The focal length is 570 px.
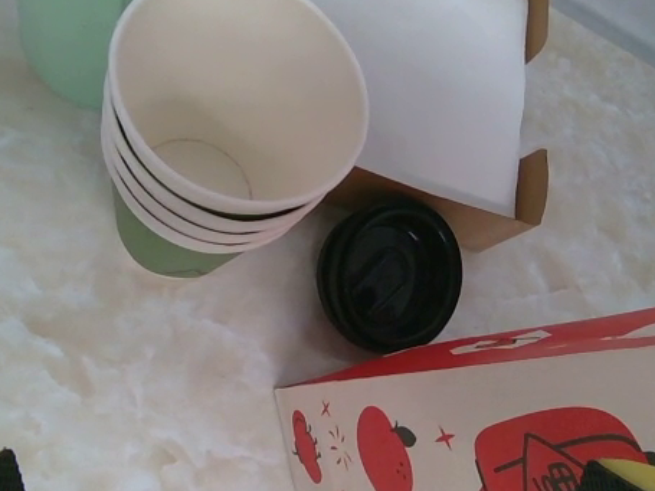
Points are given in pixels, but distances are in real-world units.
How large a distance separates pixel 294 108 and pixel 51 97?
169 mm

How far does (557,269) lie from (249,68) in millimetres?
301

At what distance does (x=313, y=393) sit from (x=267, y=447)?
0.200 feet

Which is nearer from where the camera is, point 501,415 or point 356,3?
point 501,415

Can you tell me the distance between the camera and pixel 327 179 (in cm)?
19.6

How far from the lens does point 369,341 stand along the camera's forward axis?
326 millimetres

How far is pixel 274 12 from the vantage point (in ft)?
0.684

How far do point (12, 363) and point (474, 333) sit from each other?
281 mm

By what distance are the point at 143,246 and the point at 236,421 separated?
111mm

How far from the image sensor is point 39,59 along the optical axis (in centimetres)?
30.4

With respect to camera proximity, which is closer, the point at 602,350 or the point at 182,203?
the point at 602,350

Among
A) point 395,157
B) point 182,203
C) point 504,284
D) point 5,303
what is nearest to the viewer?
point 182,203

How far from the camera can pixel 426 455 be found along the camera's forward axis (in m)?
0.193

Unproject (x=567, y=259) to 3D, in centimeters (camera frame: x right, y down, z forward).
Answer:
(18.3, 1.1, 44.1)

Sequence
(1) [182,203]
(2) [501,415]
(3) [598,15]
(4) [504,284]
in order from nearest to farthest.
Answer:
1. (2) [501,415]
2. (1) [182,203]
3. (4) [504,284]
4. (3) [598,15]

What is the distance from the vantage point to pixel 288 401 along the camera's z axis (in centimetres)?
30.5

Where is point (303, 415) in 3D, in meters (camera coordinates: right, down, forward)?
(-0.013, 0.088, 0.288)

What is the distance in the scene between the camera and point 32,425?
0.266 m

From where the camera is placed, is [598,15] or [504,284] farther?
[598,15]

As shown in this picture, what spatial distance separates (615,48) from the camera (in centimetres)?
53.9

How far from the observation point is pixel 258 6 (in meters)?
0.207

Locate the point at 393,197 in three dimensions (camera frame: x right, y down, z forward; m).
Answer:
(0.038, -0.027, 0.338)

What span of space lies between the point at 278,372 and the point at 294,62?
0.583ft
